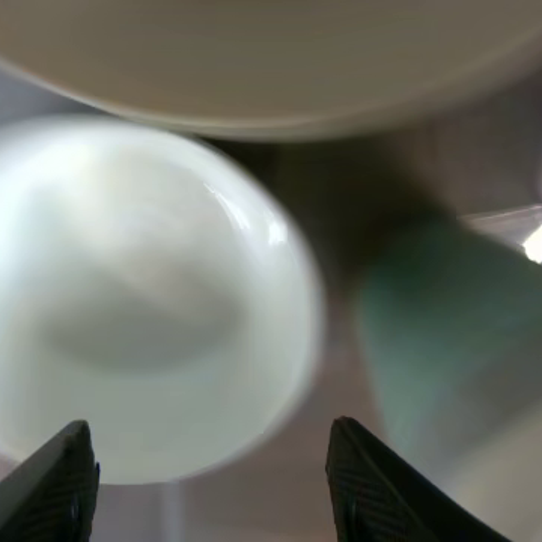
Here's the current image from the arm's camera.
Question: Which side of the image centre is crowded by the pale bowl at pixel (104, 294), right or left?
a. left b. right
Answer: a

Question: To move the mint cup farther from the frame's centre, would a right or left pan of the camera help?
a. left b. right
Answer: a

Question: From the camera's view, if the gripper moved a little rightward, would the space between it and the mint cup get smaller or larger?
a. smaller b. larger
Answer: a

